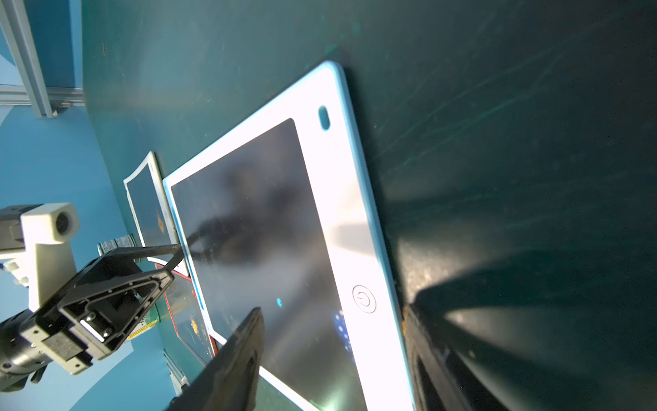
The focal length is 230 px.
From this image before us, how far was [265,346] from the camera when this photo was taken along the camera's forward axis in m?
0.193

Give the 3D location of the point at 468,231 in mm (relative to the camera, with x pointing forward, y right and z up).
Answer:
(76, 47, -11)

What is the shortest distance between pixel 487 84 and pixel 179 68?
222mm

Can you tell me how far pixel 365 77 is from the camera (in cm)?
8.9

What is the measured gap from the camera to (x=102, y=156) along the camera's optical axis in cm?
64.4

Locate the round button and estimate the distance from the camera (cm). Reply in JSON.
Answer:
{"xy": [363, 298], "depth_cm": 10.6}

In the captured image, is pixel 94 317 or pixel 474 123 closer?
pixel 474 123

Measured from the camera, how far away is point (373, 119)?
90 millimetres

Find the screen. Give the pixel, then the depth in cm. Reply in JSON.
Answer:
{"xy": [266, 231], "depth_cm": 15.1}

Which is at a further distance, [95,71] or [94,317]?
[95,71]

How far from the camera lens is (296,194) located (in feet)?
0.399

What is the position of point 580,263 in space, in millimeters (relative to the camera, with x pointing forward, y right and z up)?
(61, 67, -17)

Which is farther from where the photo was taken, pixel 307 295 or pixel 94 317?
pixel 94 317

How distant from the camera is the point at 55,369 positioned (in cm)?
55.6

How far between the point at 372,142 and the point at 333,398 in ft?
0.487

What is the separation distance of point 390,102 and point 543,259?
65mm

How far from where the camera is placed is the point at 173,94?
210 mm

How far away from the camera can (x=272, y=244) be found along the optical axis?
15.0 cm

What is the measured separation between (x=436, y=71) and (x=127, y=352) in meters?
0.940
